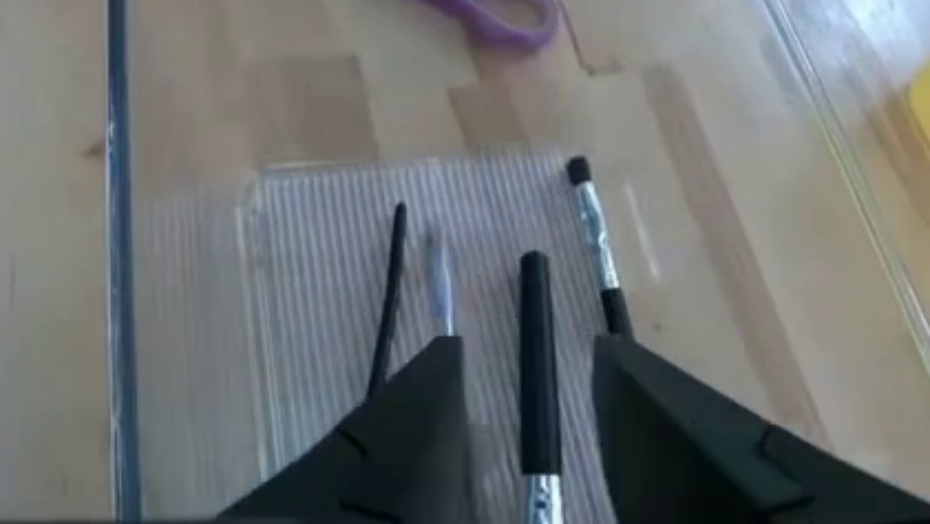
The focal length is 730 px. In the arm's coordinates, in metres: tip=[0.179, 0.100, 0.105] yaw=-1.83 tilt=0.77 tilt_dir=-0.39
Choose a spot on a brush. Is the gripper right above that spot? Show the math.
Brush: at (535, 436)
Where the gripper would land: (462, 469)
Offset right in the picture ~ 0.020 m
Offset up in the picture ~ 0.009 m
Picture right, in the arm's axes = (cos(yaw), sin(yaw)) = (cos(-1.83), sin(-1.83)) = (-0.256, -0.967)
Picture up, in the arm's axes = (-sin(yaw), cos(yaw)) = (0.967, -0.256)
Move = offset right * picture right + offset up * picture up = 0.020 * (-0.256, -0.967) + 0.009 * (0.967, -0.256) = (0.004, -0.022) m
Target = tip + move = (0.179, 0.100) + (0.004, -0.022) = (0.183, 0.078) m
Length of the move = sqrt(0.004**2 + (-0.022)**2) = 0.022 m
Lined up (within 0.02 m)? 0.022 >= 0.02, so no
